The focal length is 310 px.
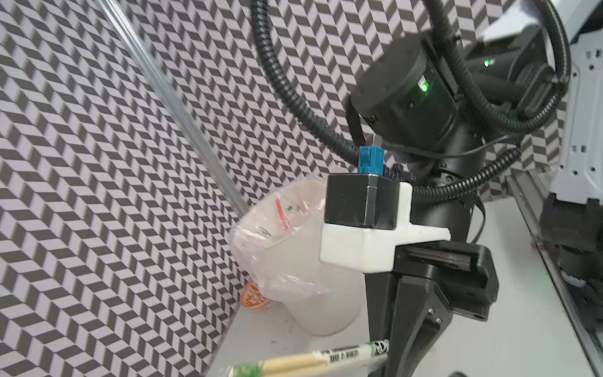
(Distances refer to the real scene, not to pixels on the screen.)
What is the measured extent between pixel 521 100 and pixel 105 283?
2.178ft

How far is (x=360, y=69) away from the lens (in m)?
0.67

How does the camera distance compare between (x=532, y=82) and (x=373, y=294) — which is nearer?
(x=373, y=294)

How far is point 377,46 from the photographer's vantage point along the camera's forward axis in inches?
25.30

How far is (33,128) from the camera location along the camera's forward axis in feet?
1.78

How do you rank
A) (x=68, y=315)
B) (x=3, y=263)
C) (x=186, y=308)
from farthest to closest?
(x=186, y=308) → (x=68, y=315) → (x=3, y=263)

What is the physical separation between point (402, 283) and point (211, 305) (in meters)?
0.66

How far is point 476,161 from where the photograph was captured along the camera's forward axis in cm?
23.3

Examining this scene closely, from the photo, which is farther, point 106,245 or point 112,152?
point 112,152

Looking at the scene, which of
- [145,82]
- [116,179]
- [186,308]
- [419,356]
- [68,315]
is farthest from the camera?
[145,82]

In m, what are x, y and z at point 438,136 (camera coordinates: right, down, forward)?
(0.099, -0.034, 0.222)

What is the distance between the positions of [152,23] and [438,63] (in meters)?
0.72

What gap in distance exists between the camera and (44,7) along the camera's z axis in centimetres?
61.4

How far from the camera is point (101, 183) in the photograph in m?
0.61

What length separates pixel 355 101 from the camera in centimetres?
23.6

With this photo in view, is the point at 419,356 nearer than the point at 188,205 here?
Yes

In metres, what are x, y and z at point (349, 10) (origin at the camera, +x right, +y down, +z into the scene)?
(0.097, -0.322, 0.623)

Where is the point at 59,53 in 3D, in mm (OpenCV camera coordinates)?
(-452, -233, 613)

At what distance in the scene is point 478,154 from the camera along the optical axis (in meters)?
0.23

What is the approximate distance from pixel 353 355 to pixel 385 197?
0.264 feet

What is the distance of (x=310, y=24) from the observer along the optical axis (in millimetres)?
652

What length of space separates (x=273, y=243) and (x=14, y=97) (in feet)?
1.58

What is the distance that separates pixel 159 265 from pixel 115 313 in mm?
122
